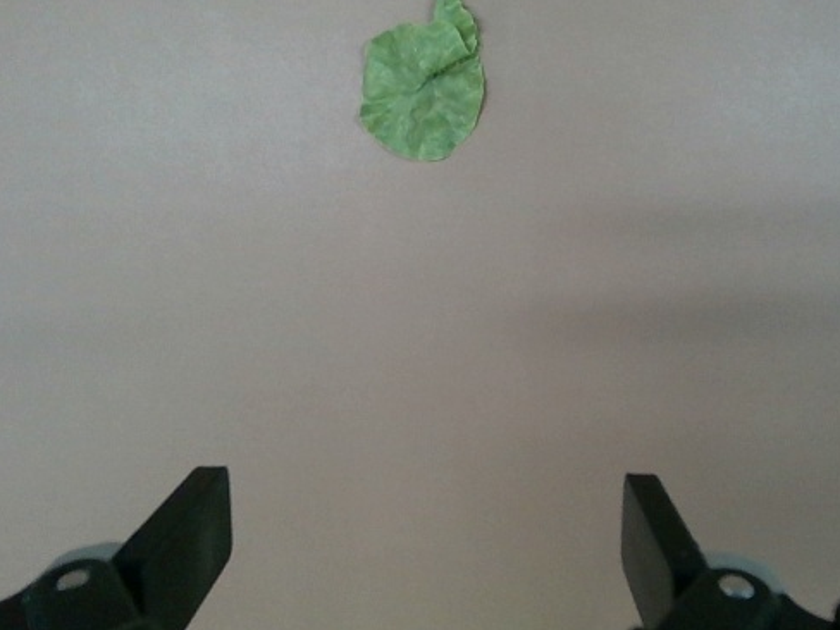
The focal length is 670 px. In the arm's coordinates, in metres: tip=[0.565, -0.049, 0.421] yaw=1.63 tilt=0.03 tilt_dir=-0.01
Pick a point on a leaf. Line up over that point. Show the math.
Leaf: at (424, 73)
Going straight down, the gripper lands at: (460, 266)
Gap right in the picture ~ -0.027 m
Gap up in the picture ~ 0.164 m
Picture right, in the arm's axes = (cos(yaw), sin(yaw)) = (cos(1.63), sin(1.63)) = (-0.059, 0.998)
Picture up, in the arm's axes = (-sin(yaw), cos(yaw)) = (-0.998, -0.059)
Move = gap right * picture right + gap up * picture up = -0.027 * (-0.059, 0.998) + 0.164 * (-0.998, -0.059) = (-0.162, -0.037) m
New position = tip + move = (0.565, -0.049) + (-0.162, -0.037) = (0.403, -0.086) m
Distance to move = sqrt((-0.162)**2 + (-0.037)**2) = 0.166 m
Lined up to begin with (within 0.02 m)? 0.166 >= 0.02, so no
